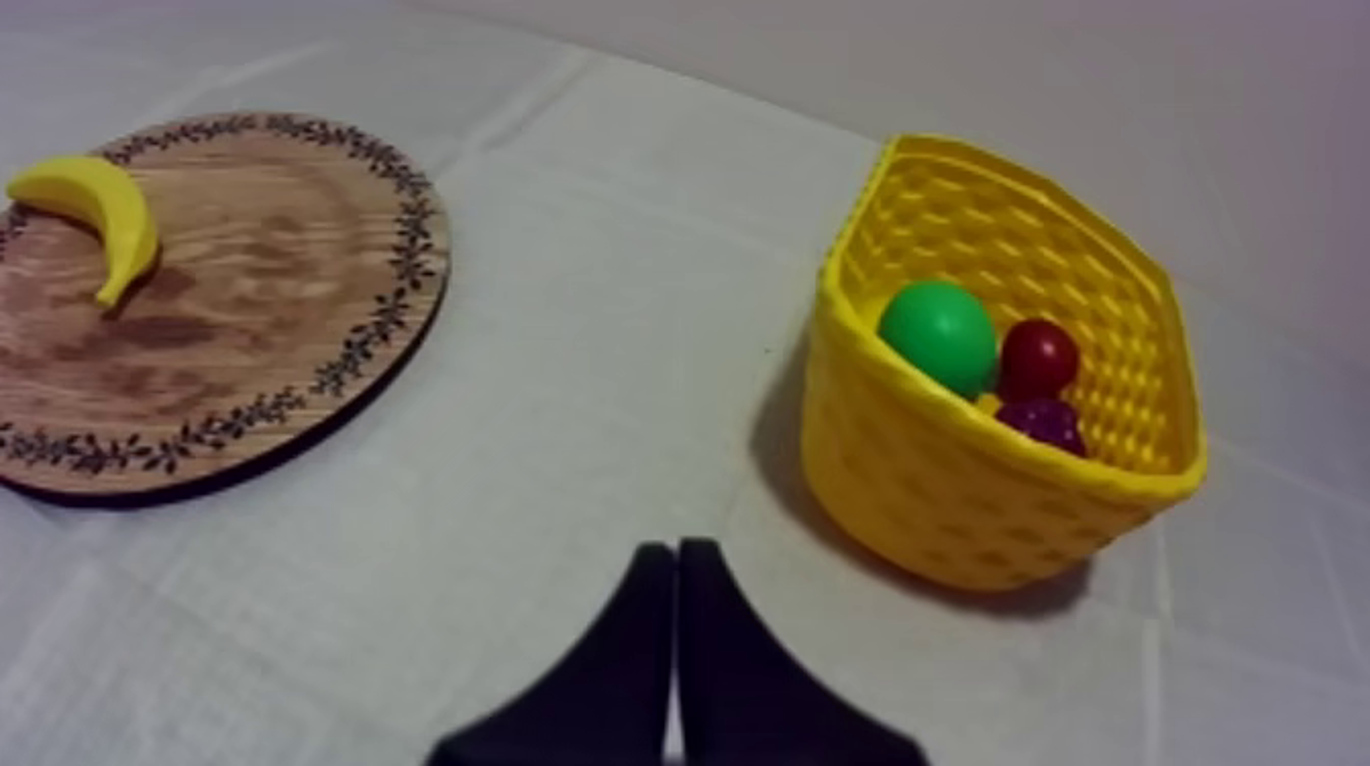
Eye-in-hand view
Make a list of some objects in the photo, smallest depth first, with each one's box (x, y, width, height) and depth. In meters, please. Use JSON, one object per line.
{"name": "yellow basket", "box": [801, 136, 406, 455], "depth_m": 0.281}
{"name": "yellow toy banana", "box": [6, 157, 153, 151], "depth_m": 0.328}
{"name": "purple toy grapes", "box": [997, 399, 92, 59], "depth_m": 0.347}
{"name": "round wooden board", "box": [0, 112, 449, 383], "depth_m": 0.373}
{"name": "green ball", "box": [877, 281, 120, 118], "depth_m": 0.379}
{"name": "red ball", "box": [997, 318, 84, 83], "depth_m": 0.402}

